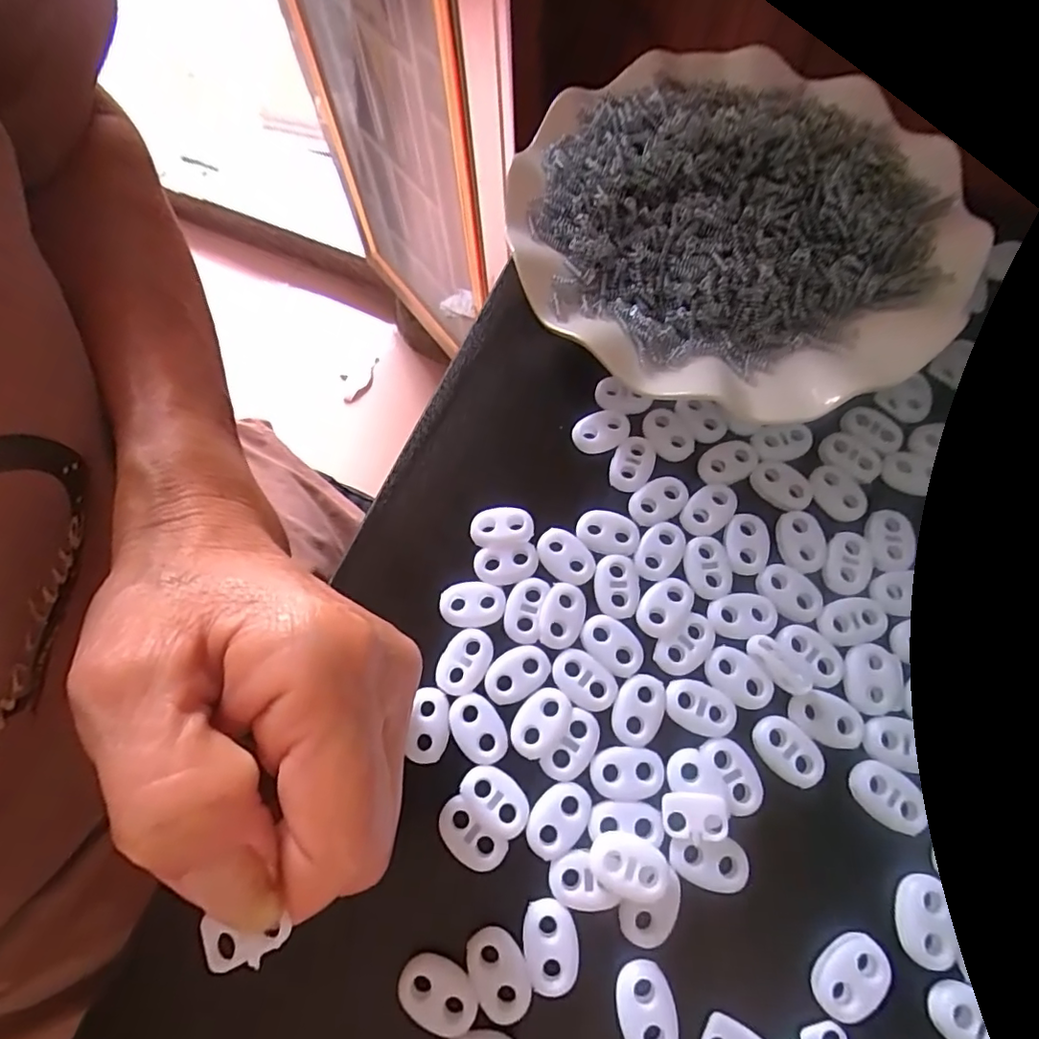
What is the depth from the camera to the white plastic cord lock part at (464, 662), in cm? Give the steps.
Opposite edges: (483, 631), (445, 692)
Physical size parallel to the image plane ≈ 2.4 cm
Size in the image = √((483 − 445)² + (692 − 631)²) = 72 px
Focal length ≈ 560 px
Distance = focal length × physical size / size in the image = 560 × 2.4 / 72 = 18.7 cm
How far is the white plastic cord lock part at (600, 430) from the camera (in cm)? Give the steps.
Opposite edges: (571, 431), (630, 431)
Physical size parallel to the image plane ≈ 2.2 cm
Size in the image = 630 − 571 = 59 px
Distance = focal length × physical size / size in the image = 560 × 2.2 / 59 = 20.9 cm
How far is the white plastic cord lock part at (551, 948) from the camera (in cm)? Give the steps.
Opposite edges: (551, 898), (550, 998)
Physical size parallel to the image plane ≈ 2.8 cm
Size in the image = √((551 − 550)² + (998 − 898)²) = 100 px
Distance = focal length × physical size / size in the image = 560 × 2.8 / 100 = 15.7 cm
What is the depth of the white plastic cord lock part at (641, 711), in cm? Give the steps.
Opposite edges: (638, 674), (638, 747)
Physical size parallel to the image plane ≈ 2.3 cm
Size in the image = 747 − 674 = 73 px
Distance = focal length × physical size / size in the image = 560 × 2.3 / 73 = 17.6 cm
